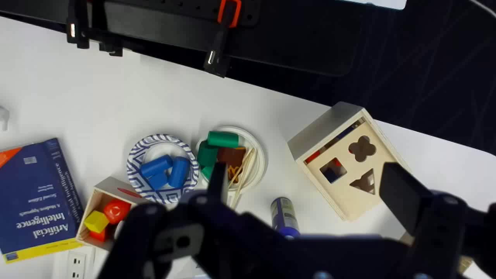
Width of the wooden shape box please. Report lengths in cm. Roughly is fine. Best guess: 14 centimetres.
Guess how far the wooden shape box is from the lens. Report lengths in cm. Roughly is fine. The depth is 50 centimetres.
